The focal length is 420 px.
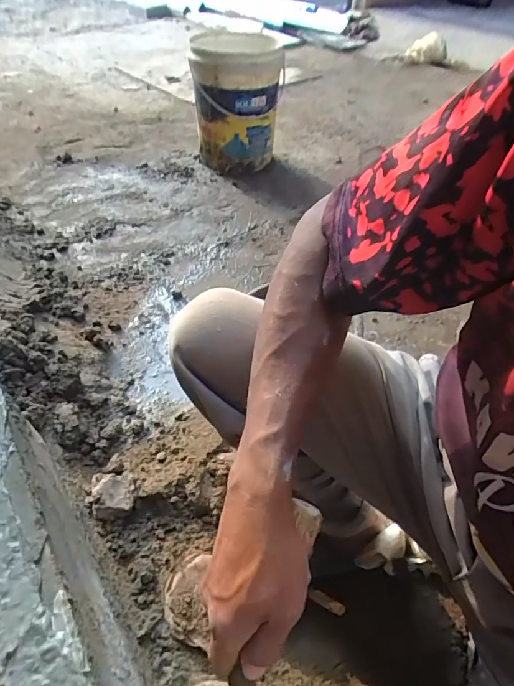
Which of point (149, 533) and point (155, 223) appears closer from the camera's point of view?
point (149, 533)

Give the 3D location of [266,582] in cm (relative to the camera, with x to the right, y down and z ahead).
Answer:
(0.6, 14.9, 26.5)

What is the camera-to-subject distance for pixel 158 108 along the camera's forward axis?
80.41 inches

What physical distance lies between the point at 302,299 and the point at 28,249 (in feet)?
3.639

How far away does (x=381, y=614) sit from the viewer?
1.918 ft

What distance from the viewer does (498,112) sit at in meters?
0.205

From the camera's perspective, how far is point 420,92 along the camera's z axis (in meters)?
2.288

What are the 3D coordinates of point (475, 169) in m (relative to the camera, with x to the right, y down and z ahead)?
(0.114, -0.091, 0.222)

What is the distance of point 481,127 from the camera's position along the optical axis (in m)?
0.209

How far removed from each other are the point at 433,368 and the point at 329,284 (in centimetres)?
24.0

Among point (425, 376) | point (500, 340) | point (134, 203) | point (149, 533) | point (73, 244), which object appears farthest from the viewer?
point (134, 203)

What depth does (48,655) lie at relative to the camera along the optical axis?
0.366 metres

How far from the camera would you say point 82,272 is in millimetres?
1131

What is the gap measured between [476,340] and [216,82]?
138.5cm

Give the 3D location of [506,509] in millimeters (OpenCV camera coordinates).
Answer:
(165, 110, 281)

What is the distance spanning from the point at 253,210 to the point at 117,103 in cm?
121.8

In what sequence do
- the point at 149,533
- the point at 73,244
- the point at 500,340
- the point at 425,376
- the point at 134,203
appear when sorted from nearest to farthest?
the point at 500,340 → the point at 425,376 → the point at 149,533 → the point at 73,244 → the point at 134,203

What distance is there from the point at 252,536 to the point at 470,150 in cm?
25.4

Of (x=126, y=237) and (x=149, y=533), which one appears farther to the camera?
(x=126, y=237)

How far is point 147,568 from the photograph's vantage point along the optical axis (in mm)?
618

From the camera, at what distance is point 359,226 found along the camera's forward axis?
29.7 centimetres

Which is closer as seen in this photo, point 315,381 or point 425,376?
point 315,381

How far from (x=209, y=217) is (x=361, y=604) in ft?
3.693
